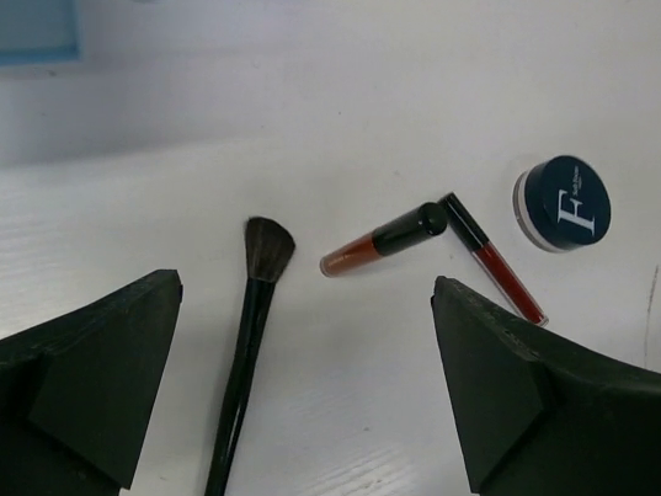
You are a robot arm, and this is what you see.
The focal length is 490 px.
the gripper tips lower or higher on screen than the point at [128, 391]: higher
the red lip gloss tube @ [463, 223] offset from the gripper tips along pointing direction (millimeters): 114
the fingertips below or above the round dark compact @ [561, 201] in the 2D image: below
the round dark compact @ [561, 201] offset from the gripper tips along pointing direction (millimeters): 135
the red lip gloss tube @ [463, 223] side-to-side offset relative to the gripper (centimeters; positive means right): 9
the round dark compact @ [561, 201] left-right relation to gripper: right
